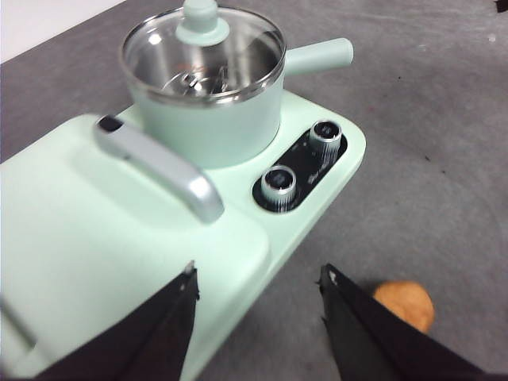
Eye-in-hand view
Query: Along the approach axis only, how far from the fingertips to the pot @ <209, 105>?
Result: 20.6 centimeters forward.
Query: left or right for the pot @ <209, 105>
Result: Left, judging by the image.
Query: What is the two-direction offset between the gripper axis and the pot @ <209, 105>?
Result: You'd move 4.4 centimeters left and 3.2 centimeters up.
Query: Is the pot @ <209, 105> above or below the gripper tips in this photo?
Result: The pot @ <209, 105> appears above the gripper tips in the photo.
